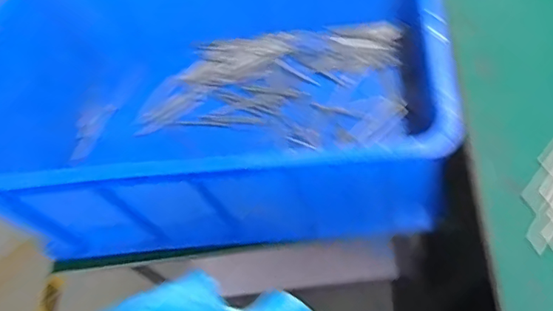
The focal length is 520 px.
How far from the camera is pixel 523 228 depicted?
1.473 ft

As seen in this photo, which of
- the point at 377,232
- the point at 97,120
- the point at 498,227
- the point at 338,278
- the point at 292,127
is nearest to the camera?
the point at 498,227

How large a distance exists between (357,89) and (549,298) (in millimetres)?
513

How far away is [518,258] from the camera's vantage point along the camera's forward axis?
1.448ft

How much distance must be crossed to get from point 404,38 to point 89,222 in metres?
0.58

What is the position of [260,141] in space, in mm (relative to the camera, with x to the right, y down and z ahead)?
(-22, -25, 867)

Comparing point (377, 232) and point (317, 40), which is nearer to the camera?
point (377, 232)

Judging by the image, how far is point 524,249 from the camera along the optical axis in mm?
443

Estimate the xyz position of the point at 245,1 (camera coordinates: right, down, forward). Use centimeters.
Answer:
(-5.4, -27.3, 92.6)

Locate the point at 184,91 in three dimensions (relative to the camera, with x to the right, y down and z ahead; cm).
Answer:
(-15.3, -11.5, 94.8)

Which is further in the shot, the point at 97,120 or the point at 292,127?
the point at 97,120

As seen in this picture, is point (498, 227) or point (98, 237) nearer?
point (498, 227)

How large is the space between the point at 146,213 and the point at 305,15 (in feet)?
1.39

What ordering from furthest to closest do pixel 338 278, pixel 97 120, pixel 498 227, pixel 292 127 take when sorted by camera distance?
pixel 338 278
pixel 97 120
pixel 292 127
pixel 498 227

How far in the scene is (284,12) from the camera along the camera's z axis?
938 millimetres

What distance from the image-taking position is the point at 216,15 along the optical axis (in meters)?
0.95

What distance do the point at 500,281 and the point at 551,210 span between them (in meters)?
0.08

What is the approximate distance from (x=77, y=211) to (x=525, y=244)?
25.85 inches

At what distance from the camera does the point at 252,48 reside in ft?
3.16

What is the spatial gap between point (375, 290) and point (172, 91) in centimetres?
63.0

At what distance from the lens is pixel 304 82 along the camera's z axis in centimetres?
90.6

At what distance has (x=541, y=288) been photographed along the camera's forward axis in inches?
16.79

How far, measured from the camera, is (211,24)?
96.4cm
